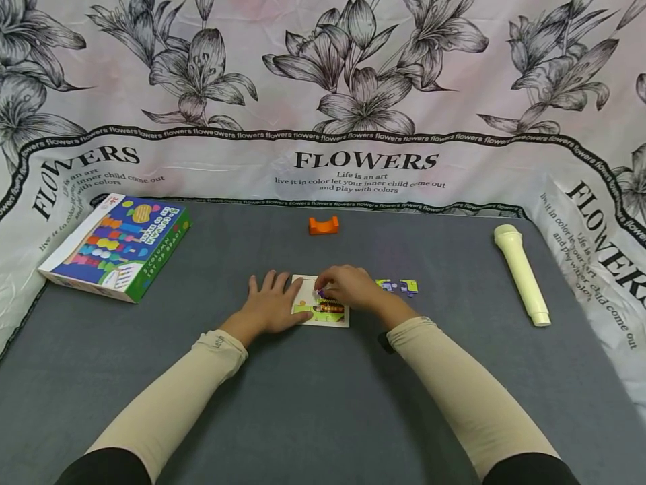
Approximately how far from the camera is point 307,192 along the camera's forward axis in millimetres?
760

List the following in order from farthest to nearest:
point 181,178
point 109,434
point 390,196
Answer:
point 390,196 > point 181,178 > point 109,434

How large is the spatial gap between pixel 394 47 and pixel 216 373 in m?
0.572

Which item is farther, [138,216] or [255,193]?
[255,193]

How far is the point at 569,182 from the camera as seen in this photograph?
0.699 metres

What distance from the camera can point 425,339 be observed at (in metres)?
0.428

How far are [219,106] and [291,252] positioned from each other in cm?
33.4

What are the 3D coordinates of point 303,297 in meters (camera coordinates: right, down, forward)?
(-0.037, 0.115, 0.610)

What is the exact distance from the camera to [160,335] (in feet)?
1.801

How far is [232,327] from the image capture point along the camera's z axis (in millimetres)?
459

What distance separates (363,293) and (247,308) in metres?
0.186

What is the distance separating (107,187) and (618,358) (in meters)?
1.040

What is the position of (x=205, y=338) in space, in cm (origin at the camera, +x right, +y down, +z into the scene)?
(-15.9, 14.4, 43.4)

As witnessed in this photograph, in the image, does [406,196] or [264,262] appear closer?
[264,262]

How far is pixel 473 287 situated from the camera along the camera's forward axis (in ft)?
2.118

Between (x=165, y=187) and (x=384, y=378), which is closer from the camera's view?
(x=384, y=378)

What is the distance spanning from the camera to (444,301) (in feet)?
2.037

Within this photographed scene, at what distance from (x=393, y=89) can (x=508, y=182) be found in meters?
0.397

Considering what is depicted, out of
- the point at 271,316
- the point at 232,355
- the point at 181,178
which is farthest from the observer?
the point at 181,178

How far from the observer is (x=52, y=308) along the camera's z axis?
1.820ft

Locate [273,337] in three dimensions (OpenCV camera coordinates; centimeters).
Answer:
(-8.6, 18.1, 56.1)

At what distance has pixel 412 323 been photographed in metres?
0.451

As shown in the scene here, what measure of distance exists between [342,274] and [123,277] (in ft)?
1.236
